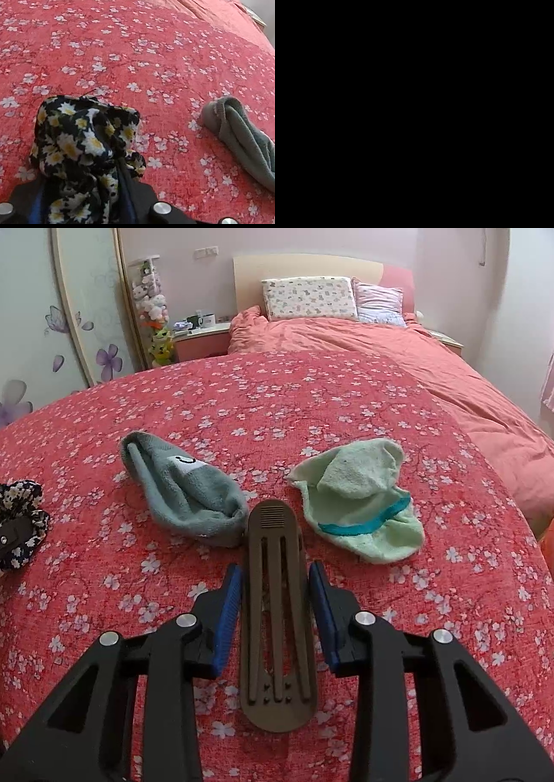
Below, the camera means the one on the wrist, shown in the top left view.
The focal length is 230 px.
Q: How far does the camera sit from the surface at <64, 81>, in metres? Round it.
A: It's 0.17 m away.
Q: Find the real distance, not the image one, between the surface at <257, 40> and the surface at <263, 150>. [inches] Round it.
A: Looks like 61 in.
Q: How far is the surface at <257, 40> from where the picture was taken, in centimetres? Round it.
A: The camera is 141 cm from the surface at <257, 40>.
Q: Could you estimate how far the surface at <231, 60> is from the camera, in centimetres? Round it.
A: It's about 32 cm away.
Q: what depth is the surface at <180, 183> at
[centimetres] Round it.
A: Looks like 15 cm.
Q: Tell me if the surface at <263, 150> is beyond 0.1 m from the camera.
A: yes
